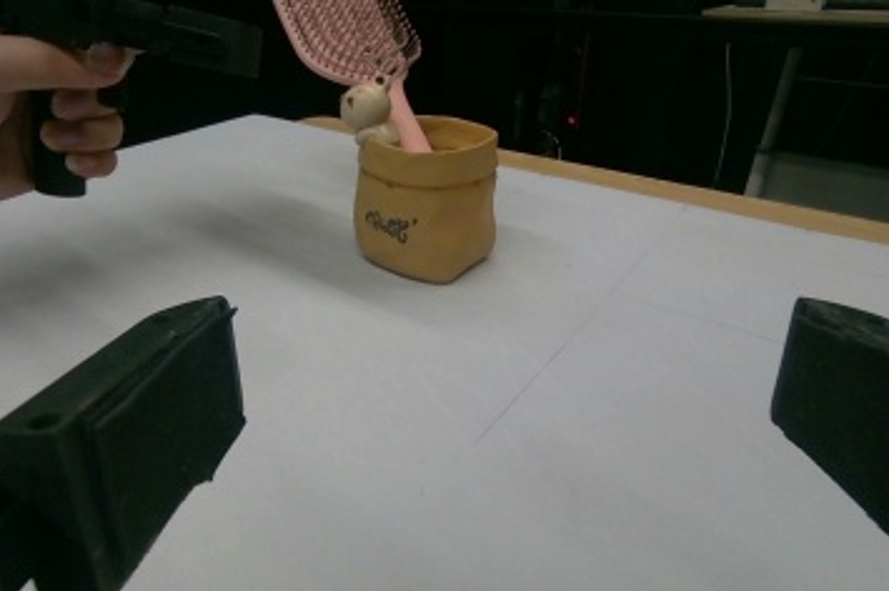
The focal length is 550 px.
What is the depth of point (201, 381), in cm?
7.1
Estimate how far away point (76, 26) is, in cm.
24.1
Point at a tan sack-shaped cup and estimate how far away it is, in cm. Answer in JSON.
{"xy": [426, 231], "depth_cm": 29.4}
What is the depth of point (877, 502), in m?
0.075
